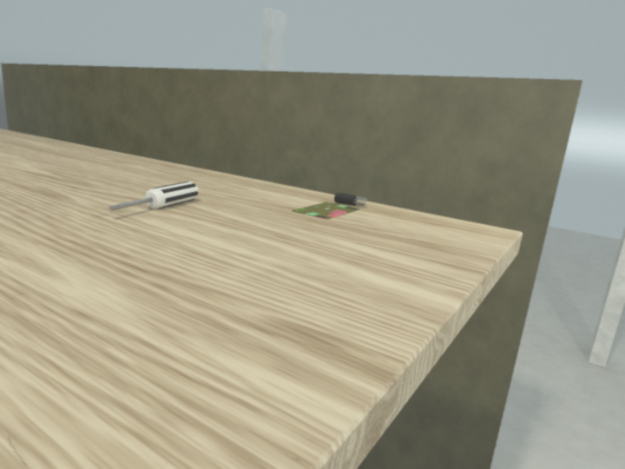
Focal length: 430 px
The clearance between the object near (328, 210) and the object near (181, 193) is 12.0 cm.
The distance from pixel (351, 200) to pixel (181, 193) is 22.4 cm.
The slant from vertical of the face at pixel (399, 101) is 0 degrees.
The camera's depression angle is 16 degrees.
